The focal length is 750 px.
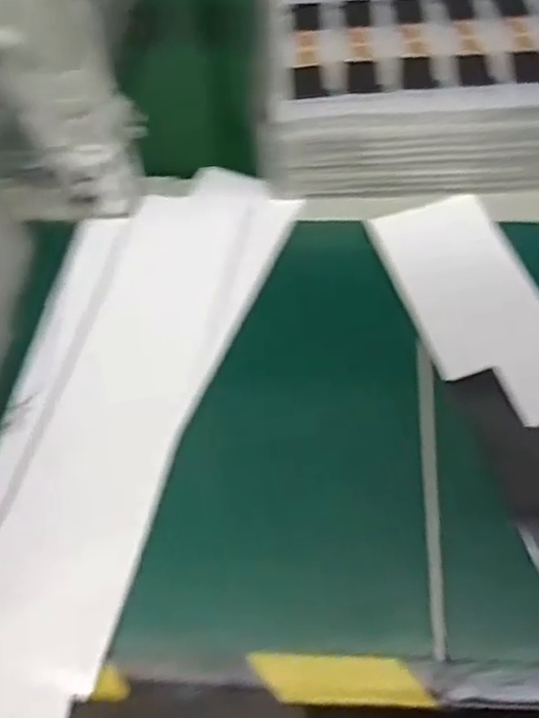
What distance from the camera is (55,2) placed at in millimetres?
419

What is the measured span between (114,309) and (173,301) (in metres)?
0.039

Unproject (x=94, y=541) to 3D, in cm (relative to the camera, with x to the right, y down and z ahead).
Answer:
(-9.4, 9.6, 43.9)

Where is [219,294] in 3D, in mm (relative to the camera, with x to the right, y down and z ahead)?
(-33, -45, 510)

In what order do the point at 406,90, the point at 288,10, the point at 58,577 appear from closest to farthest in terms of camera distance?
1. the point at 58,577
2. the point at 406,90
3. the point at 288,10

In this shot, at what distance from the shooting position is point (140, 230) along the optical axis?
21.37 inches

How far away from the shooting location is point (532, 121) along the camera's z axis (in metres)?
0.471

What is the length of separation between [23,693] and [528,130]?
17.12 inches

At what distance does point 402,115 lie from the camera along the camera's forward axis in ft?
1.606

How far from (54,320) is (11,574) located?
160 mm

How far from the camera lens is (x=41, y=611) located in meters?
0.428

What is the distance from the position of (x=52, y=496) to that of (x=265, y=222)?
22.5 centimetres

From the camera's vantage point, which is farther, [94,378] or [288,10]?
[288,10]

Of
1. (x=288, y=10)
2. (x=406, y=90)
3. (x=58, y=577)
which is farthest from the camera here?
(x=288, y=10)

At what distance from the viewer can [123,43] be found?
660 mm

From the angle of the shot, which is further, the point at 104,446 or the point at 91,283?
the point at 91,283

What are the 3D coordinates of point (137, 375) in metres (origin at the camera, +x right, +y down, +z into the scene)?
(-0.081, 0.008, 0.483)

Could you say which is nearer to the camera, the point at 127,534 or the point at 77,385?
the point at 127,534

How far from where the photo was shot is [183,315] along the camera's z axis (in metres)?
0.503

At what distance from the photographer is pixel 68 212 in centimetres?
53.1

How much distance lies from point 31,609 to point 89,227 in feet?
0.828

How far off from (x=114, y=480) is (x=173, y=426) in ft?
0.143

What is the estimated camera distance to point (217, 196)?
55.4 centimetres
